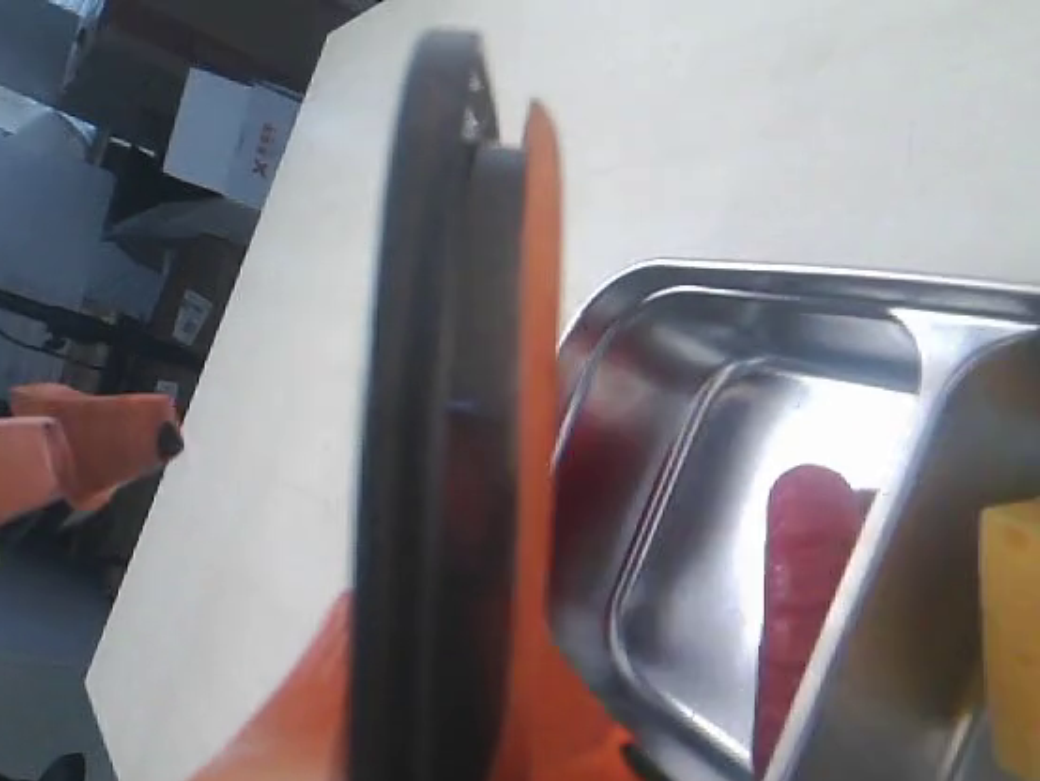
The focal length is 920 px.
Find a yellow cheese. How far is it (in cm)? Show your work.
Position in the image: (1009, 567)
Opposite edges: (1009, 505), (1009, 772)
Size in the image = 772 − 505 = 267 px
Actual size ≈ 6.4 cm
Depth = focal length × actual size / size in the image = 920 × 6.4 / 267 = 22.1 cm
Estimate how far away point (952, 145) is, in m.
0.30
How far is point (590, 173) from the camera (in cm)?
47.1
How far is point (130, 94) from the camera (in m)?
1.99
